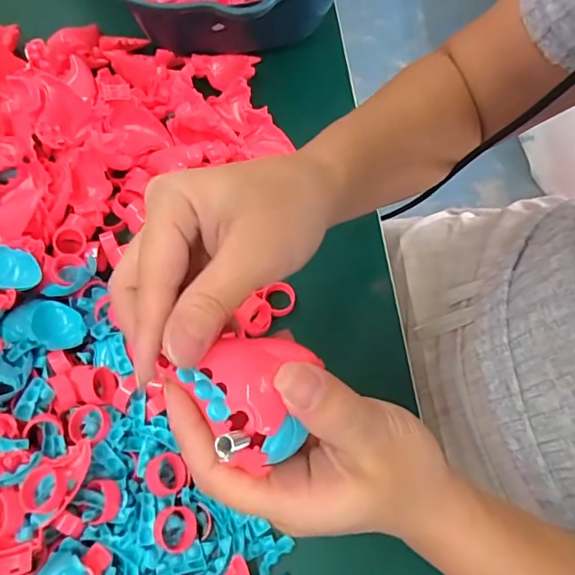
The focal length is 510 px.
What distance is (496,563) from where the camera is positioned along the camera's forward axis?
236mm

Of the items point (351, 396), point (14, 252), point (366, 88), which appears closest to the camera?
point (351, 396)

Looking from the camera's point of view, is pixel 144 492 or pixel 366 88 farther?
pixel 366 88

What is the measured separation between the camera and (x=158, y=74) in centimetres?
47.2

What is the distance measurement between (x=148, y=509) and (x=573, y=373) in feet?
0.918

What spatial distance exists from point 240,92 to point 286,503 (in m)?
0.397

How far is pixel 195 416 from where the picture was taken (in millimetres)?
212

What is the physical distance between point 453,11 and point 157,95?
1561mm

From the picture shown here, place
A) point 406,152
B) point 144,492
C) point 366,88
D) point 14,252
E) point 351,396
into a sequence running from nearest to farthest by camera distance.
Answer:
point 351,396 < point 406,152 < point 144,492 < point 14,252 < point 366,88

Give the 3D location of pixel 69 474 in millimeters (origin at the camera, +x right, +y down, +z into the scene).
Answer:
(-138, 117, 321)

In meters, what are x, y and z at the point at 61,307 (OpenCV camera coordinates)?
(-0.174, 0.015, 0.383)

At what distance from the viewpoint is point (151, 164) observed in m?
0.443

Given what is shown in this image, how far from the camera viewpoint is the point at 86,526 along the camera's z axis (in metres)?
0.323

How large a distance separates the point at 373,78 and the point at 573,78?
4.774 feet

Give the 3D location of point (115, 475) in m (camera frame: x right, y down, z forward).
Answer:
(-0.116, 0.125, 0.342)

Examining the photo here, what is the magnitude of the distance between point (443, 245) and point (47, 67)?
1.383ft

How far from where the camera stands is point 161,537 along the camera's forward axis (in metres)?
0.325

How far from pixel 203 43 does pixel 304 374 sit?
41.7 cm

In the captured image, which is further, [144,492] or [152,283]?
[144,492]

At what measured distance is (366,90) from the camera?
156.6cm

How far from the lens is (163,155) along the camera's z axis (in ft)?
1.435

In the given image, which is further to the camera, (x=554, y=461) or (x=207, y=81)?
(x=207, y=81)

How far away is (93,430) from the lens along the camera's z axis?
1.140ft
